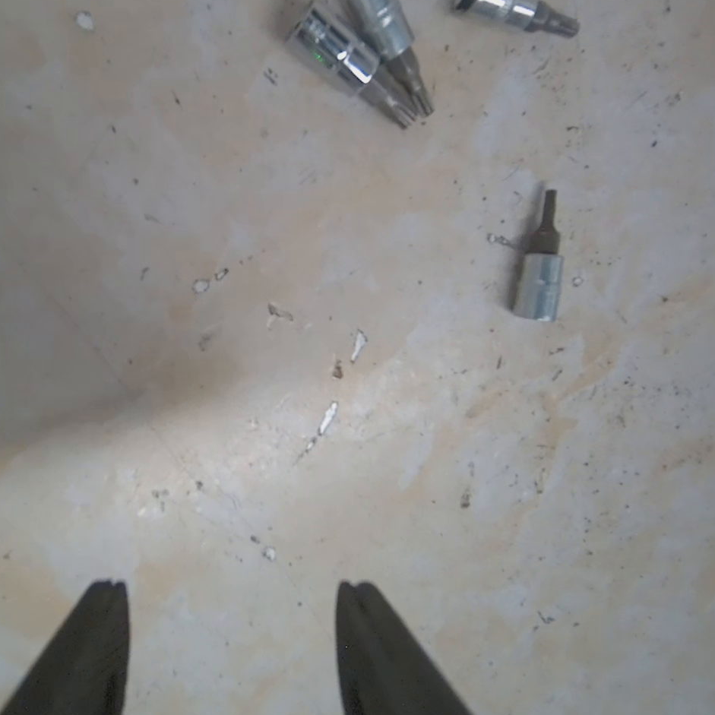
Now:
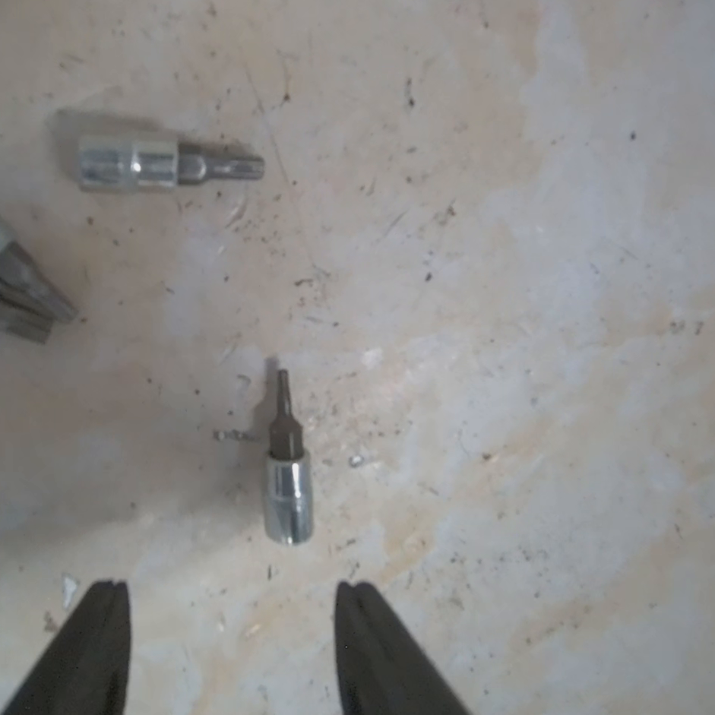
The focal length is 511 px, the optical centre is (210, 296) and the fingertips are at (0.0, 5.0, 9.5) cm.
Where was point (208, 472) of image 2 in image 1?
[476, 267]
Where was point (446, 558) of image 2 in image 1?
[621, 380]
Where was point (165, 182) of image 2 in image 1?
[520, 22]
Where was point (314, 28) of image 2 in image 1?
out of view
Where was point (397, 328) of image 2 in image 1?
[626, 180]
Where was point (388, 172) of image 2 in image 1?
[643, 57]
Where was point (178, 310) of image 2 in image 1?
[487, 130]
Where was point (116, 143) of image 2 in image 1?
out of view
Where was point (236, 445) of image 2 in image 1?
[500, 248]
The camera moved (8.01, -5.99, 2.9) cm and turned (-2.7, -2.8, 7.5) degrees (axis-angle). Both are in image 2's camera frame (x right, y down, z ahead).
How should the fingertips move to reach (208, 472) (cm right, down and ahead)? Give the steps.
Match in image 1: (476, 267)
Lens distortion: small
Without the rotation = (476, 267) rotated by (2.7, 2.8, -7.5) degrees = (502, 204)
Disparity in x = 502 − 208 = 294 px
Pixels from centre = 502 − 210 = 292 px
Depth = (focal length × move right − pixels from centre × move ahead) / disparity = (511 × 8.01 − 292 × 2.9) / 294 = (4093.11 − 846.8) / 294 = 3246.31 / 294 = 11.0 cm
Right of the camera ≈ 0.0 cm
Down from the camera ≈ 3.6 cm
Offset = (right, down, depth) − fingertips = (0.0, 3.6, 11.0) − (0.0, 5.0, 9.5) = (0.0, -1.4, 1.5) cm
If I closed now, would that point be between the fingertips? no
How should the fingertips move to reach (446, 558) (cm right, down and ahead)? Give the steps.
Match in image 1: (621, 380)
Lens distortion: small
Without the rotation = (621, 380) rotated by (2.7, 2.8, -7.5) degrees = (668, 301)
Disparity in y = 301 − 558 = -257 px
Pixels from centre = 301 − 296 = 5 px
Depth = (focal length × move down − pixels from centre × move ahead) / disparity = (511 × (-5.99) − 5 × 2.9) / (-257) = (-3060.89 − 14.5) / (-257) = -3075.39 / (-257) = 12.0 cm
Right of the camera ≈ 5.5 cm
Down from the camera ≈ 5.7 cm
Offset = (right, down, depth) − fingertips = (5.5, 5.7, 12.0) − (0.0, 5.0, 9.5) = (5.5, 0.7, 2.5) cm
If I closed now, would that point be between the fingertips? no
